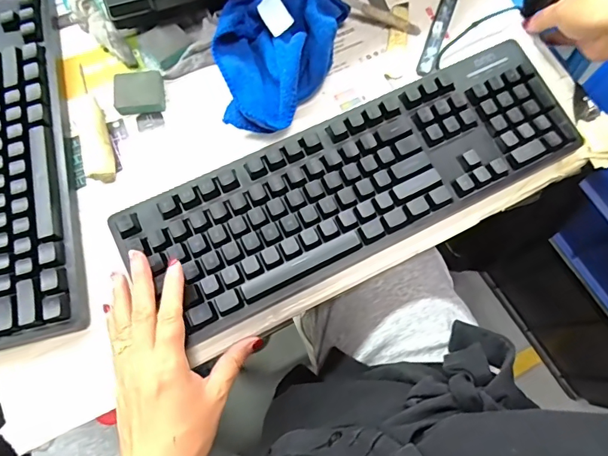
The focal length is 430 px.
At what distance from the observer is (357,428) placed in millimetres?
308

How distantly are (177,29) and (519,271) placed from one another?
81.9 centimetres

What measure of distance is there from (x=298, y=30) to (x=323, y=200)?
17.1 cm

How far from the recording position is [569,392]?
0.990 meters

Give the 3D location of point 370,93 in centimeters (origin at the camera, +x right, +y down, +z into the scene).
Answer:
(7.2, -14.5, 46.3)

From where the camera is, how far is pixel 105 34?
46.9 cm

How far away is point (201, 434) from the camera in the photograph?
33.5 centimetres

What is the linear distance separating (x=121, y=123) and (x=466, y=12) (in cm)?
39.5

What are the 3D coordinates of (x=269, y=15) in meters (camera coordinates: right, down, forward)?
(-0.032, -0.203, 0.419)

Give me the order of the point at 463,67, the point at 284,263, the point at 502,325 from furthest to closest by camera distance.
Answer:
the point at 502,325, the point at 463,67, the point at 284,263

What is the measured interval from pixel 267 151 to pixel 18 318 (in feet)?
0.818

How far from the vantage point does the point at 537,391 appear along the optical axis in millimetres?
1012

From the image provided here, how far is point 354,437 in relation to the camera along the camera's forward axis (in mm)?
301

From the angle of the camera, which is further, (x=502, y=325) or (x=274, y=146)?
(x=502, y=325)

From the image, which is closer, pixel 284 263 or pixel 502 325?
pixel 284 263

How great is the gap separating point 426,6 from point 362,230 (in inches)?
11.37

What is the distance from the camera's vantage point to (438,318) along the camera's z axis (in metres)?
0.443

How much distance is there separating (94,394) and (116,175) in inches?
8.30

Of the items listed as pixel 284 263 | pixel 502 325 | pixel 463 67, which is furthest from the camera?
pixel 502 325

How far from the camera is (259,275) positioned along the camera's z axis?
38.1 centimetres

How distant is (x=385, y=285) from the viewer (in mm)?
446

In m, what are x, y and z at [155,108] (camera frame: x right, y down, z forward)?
(-0.152, -0.123, 0.457)

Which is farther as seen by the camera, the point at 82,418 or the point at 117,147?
the point at 117,147
